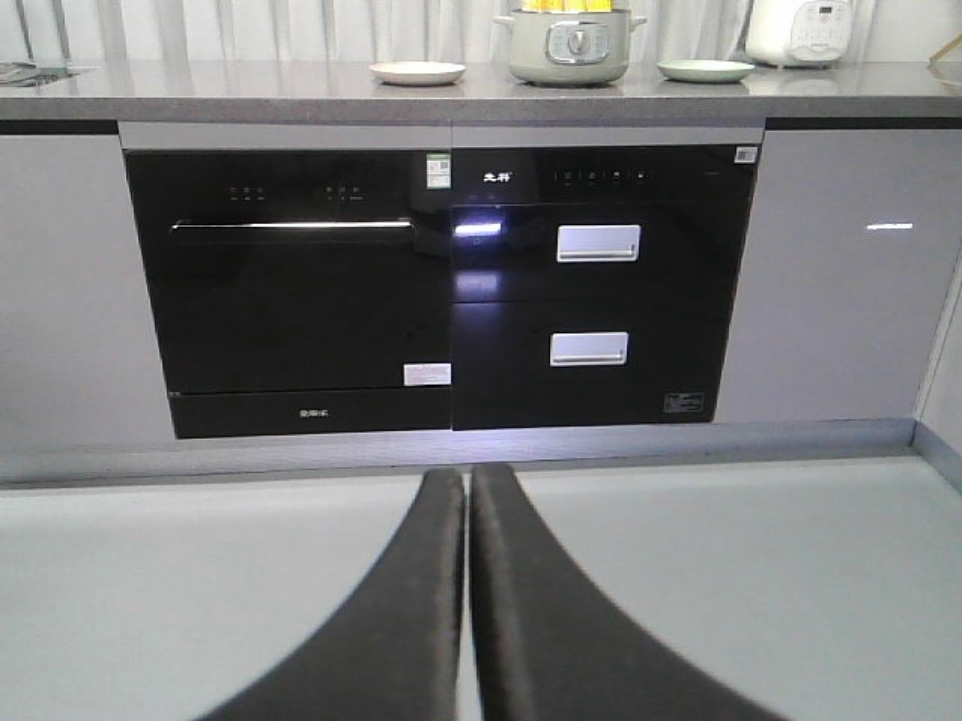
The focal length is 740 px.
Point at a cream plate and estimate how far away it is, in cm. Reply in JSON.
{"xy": [396, 74], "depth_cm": 143.5}
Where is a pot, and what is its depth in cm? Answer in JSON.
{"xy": [559, 48], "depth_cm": 138.4}
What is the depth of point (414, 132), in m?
1.34
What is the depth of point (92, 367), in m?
1.50
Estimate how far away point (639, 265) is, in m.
1.49
